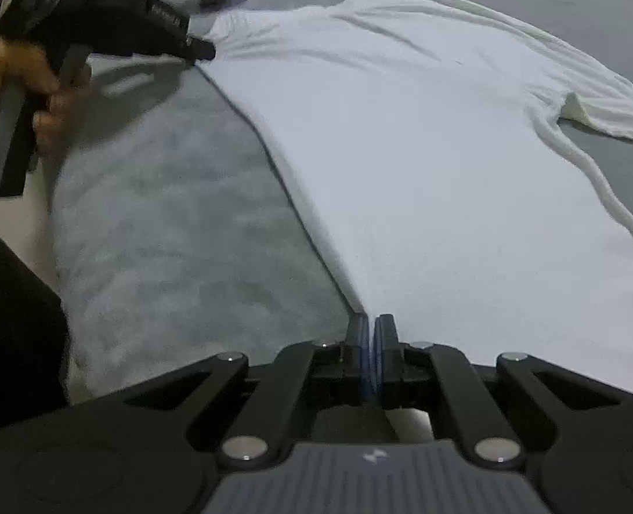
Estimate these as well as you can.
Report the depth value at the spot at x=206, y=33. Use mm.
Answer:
Roughly 355mm.
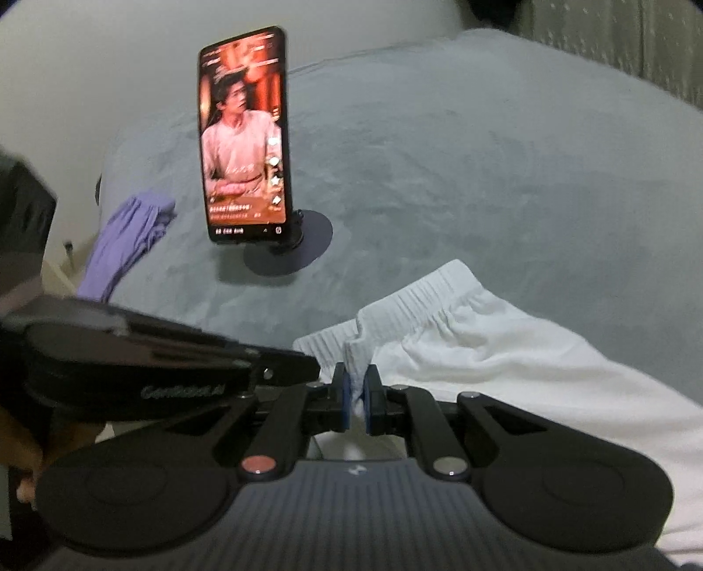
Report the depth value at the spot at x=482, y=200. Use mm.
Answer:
Roughly 276mm.
